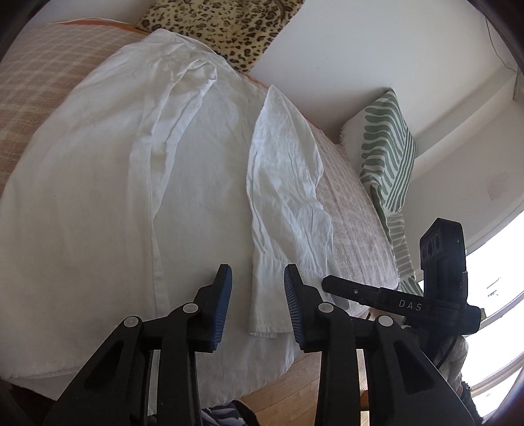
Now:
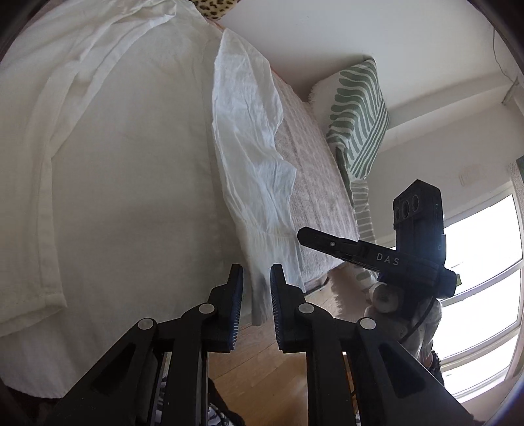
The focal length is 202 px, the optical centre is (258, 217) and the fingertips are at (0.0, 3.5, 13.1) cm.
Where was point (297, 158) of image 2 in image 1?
[338, 206]
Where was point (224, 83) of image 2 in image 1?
[269, 139]
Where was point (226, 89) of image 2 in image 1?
[272, 145]
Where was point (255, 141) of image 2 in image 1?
[297, 191]
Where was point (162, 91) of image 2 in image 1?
[224, 163]
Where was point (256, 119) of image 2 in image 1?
[298, 172]
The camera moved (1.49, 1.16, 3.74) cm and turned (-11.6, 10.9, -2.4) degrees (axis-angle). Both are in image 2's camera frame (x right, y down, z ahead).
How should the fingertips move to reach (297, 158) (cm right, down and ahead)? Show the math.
In image 1: (338, 206)
Lens distortion: too large to triangulate
Depth ≈ 33.7 cm
Right of the camera ≈ 6.8 cm
Down from the camera ≈ -10.4 cm
Offset = (right, down, depth) − fingertips = (6.8, -10.4, 33.7) − (0.0, 3.5, 13.1) = (6.8, -13.9, 20.6) cm
Between the fingers? no
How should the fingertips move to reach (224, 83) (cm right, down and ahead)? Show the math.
In image 1: (269, 139)
Lens distortion: too large to triangulate
Depth ≈ 19.6 cm
Right of the camera ≈ -4.0 cm
Down from the camera ≈ -15.7 cm
Offset = (right, down, depth) − fingertips = (-4.0, -15.7, 19.6) − (0.0, 3.5, 13.1) = (-4.0, -19.2, 6.5) cm
Between the fingers? no
